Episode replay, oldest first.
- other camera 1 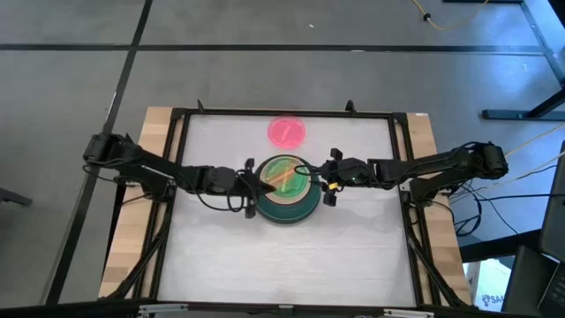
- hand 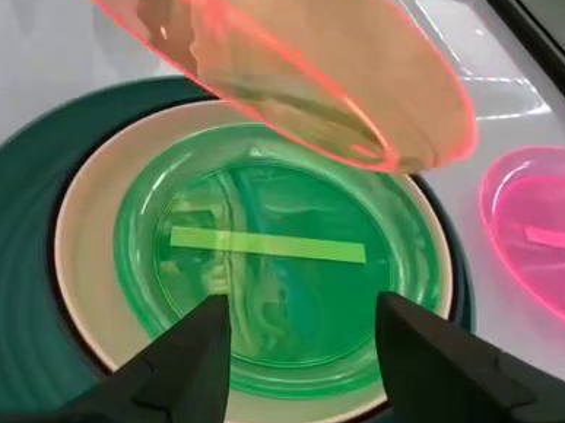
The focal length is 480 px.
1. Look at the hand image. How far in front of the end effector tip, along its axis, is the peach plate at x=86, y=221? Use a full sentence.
Only counting the approach direction, the peach plate at x=86, y=221 is forward of the fingertip plane by 111mm.
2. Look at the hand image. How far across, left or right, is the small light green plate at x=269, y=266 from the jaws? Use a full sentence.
The left/right displacement of the small light green plate at x=269, y=266 relative to the tool tip is 3mm left.
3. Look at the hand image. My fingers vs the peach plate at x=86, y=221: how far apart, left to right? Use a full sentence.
The lateral offset of the peach plate at x=86, y=221 from the gripper fingertips is 88mm left.
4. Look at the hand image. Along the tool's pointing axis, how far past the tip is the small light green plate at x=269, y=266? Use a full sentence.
Only counting the approach direction, the small light green plate at x=269, y=266 is forward of the fingertip plane by 125mm.
